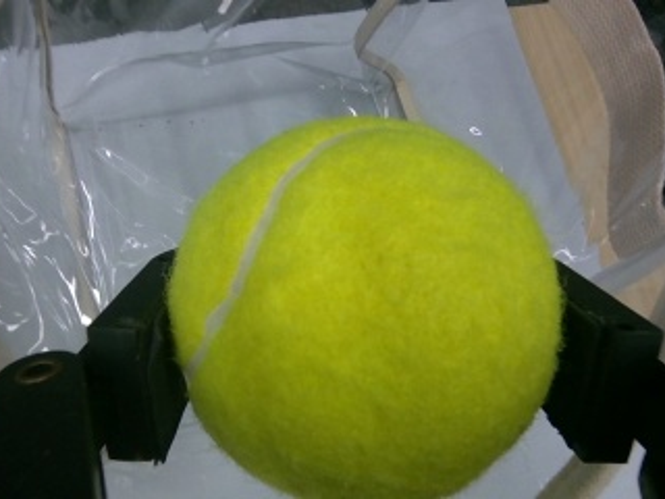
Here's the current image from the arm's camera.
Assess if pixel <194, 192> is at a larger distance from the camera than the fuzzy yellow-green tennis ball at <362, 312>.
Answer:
yes
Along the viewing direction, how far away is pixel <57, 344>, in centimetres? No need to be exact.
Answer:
26 centimetres
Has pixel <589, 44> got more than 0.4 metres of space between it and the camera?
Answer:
no
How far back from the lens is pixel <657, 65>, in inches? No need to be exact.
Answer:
7 inches
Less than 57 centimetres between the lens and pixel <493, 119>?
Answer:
yes
